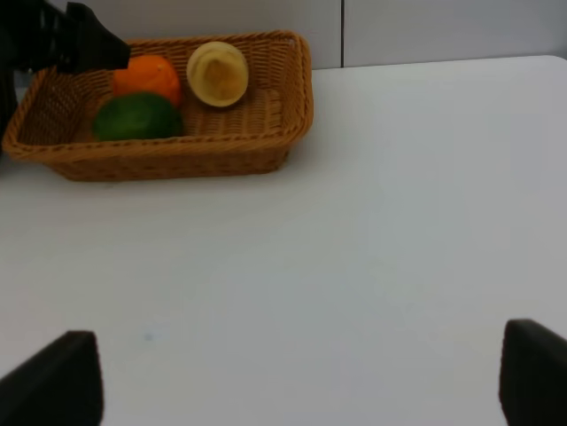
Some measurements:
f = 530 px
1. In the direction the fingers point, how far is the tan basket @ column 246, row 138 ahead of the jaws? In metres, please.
approximately 0.370 m
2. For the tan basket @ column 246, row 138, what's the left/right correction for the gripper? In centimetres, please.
left by 3.5 cm
